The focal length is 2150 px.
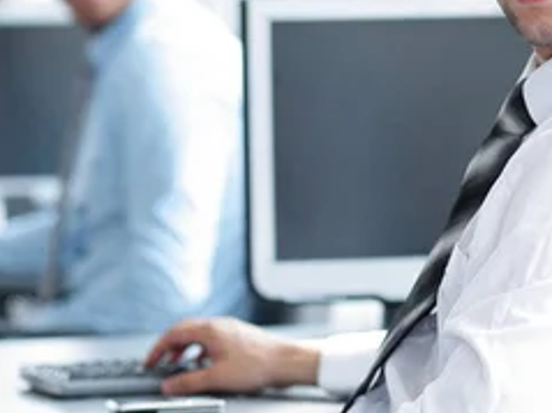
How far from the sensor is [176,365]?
2.79m

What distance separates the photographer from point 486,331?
1.89m

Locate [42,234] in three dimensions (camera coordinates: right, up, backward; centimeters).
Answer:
(-47, -6, -430)

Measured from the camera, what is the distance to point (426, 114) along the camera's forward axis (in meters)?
3.15

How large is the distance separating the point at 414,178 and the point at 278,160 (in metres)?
0.20

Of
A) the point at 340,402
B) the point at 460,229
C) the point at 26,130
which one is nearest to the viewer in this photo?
the point at 460,229

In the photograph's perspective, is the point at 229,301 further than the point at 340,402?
Yes

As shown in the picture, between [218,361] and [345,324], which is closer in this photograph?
[218,361]

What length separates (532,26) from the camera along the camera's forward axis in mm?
2137

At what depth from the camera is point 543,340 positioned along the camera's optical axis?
1.88 meters

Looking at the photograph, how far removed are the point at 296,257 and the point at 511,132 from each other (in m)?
0.98

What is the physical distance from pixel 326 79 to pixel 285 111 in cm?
8

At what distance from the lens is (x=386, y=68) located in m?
3.13

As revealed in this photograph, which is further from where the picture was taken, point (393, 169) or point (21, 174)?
point (21, 174)

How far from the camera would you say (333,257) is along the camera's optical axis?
3.13 metres

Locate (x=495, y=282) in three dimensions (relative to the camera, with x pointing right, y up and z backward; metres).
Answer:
(0.20, -0.07, -1.94)

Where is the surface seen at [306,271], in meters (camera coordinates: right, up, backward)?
(0.04, -0.09, -3.12)

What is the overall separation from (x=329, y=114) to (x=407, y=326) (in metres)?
0.99

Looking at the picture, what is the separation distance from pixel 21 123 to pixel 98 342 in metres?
1.54

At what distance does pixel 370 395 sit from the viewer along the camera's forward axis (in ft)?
7.39

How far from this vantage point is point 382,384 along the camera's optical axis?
2251 millimetres

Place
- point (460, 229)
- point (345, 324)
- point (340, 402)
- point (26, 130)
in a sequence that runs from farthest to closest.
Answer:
point (26, 130) > point (345, 324) > point (340, 402) > point (460, 229)

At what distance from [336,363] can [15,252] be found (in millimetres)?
1763
